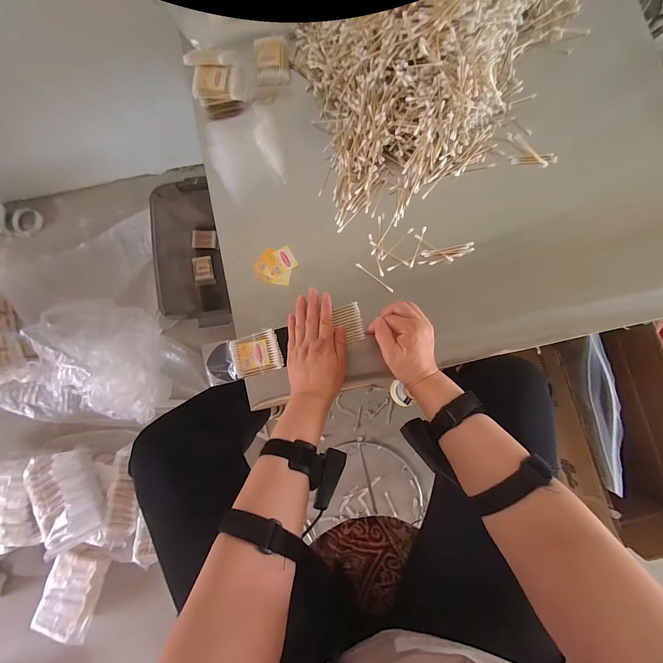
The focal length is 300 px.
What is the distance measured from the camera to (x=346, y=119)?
476mm

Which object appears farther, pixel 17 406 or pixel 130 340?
pixel 17 406

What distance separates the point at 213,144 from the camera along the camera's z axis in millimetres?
494

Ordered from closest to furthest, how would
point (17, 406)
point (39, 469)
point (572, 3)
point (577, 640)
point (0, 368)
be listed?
point (577, 640) → point (572, 3) → point (39, 469) → point (0, 368) → point (17, 406)

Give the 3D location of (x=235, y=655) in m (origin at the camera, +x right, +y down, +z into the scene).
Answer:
(-0.068, 0.231, 0.217)

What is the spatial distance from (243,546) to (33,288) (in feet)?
3.472

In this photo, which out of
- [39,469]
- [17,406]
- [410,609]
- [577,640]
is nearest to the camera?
[577,640]

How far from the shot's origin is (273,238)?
0.493 metres

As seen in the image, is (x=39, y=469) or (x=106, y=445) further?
(x=106, y=445)

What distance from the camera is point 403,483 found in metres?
0.856

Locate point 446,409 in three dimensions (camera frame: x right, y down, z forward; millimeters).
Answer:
(142, 96, 374)

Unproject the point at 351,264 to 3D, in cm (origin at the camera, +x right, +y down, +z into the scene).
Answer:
(3.1, -10.6, 48.4)

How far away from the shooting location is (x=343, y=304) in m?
0.477

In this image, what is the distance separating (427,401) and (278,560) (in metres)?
0.240

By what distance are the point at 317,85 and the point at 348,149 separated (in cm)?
13.5

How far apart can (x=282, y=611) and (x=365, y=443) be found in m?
0.633

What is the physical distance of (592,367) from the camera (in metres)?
0.529

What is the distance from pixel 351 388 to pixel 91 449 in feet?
2.492

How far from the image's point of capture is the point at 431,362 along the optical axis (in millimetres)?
426

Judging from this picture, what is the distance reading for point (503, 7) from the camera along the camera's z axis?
406 mm

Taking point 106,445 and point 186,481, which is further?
point 106,445

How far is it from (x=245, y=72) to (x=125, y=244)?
0.697 metres

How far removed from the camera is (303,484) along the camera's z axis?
1.134 feet
